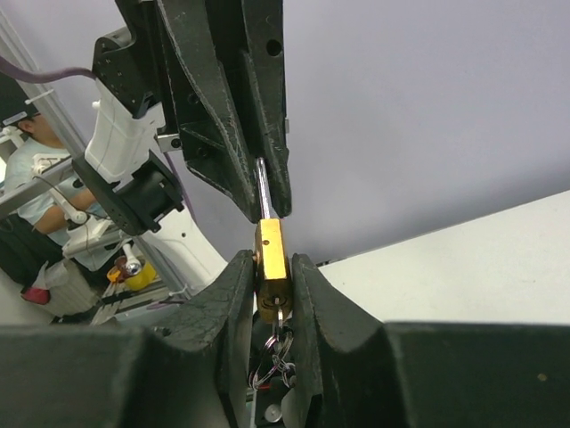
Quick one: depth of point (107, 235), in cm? approx. 141 centimetres
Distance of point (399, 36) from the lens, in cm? approx. 65 centimetres
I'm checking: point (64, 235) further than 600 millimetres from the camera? yes
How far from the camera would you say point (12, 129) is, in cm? approx. 237 centimetres
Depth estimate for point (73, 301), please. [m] approx. 2.47 metres
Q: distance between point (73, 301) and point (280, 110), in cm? approx. 273 centimetres
